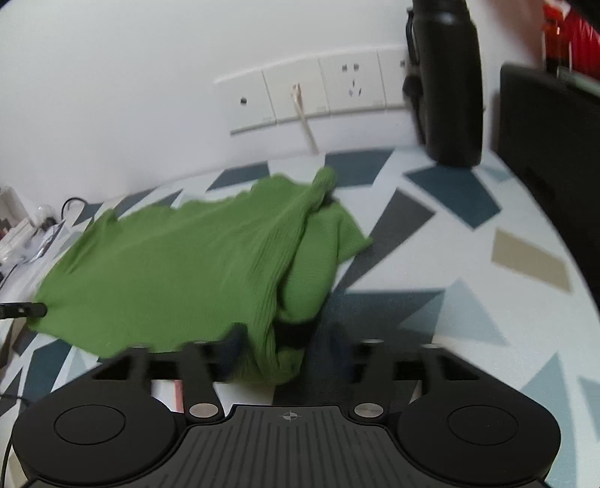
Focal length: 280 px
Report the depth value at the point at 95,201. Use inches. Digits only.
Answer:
23.4
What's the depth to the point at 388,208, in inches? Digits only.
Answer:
10.6
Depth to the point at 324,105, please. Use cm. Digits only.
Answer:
36.7
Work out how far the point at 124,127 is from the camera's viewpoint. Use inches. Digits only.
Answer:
17.5
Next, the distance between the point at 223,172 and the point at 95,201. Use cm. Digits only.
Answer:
41.9
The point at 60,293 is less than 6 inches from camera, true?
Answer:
No.
